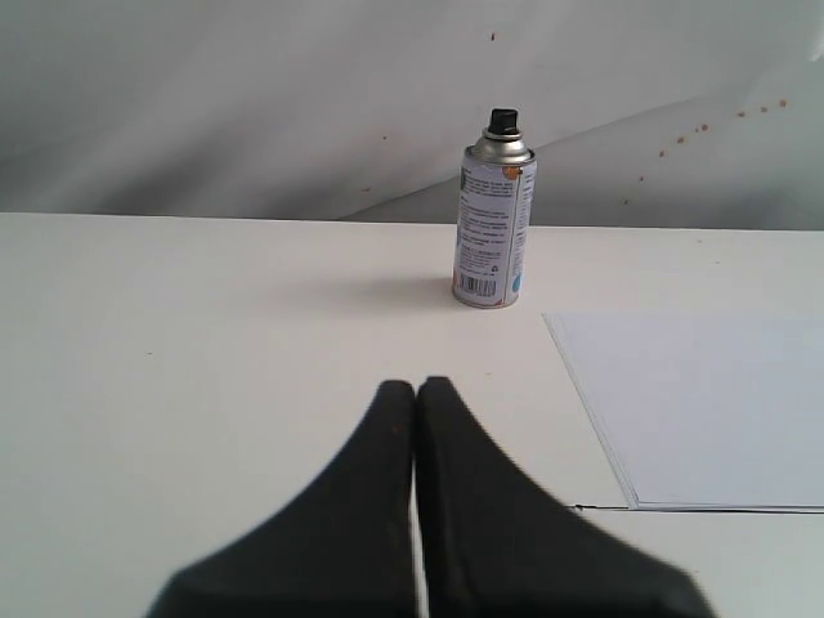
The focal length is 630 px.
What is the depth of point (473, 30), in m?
0.679
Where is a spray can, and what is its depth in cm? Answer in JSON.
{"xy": [492, 232], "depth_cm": 50.8}
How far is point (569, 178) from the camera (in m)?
0.766
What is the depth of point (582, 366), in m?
0.482
